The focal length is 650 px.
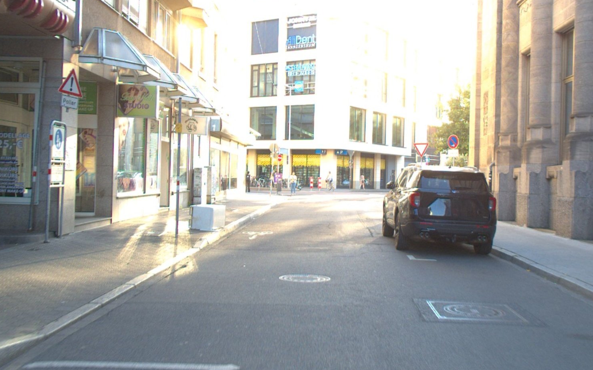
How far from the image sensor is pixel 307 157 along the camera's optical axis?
67.2 metres

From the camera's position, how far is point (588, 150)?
15.0 meters

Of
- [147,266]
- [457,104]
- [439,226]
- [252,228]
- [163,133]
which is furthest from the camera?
[457,104]

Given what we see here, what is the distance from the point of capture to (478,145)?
25443 millimetres

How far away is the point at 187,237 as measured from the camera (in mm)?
14305

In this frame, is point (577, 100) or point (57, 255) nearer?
point (57, 255)

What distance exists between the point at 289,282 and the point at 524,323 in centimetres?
340

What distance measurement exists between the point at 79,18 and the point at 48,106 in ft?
6.25

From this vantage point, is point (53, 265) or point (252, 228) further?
point (252, 228)

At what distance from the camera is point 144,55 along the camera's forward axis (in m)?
17.4

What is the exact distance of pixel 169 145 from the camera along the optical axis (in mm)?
22436

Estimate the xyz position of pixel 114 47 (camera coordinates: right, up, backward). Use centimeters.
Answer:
(-440, 317, -1569)

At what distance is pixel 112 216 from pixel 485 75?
50.3 ft

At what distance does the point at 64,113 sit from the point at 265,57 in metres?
56.5

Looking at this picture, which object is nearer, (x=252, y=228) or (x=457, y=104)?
(x=252, y=228)

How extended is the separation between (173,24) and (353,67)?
146ft

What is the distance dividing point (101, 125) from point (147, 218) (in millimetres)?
3017

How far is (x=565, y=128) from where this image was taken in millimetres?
18235

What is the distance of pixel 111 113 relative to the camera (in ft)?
53.7

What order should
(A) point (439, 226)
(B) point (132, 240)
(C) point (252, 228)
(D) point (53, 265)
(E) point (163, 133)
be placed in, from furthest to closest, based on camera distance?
1. (E) point (163, 133)
2. (C) point (252, 228)
3. (B) point (132, 240)
4. (A) point (439, 226)
5. (D) point (53, 265)

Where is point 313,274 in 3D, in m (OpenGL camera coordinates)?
(0.27, -1.33, -10.11)

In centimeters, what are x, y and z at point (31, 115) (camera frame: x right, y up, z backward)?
(-654, 165, -1607)

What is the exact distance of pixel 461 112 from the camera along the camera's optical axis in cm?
5850
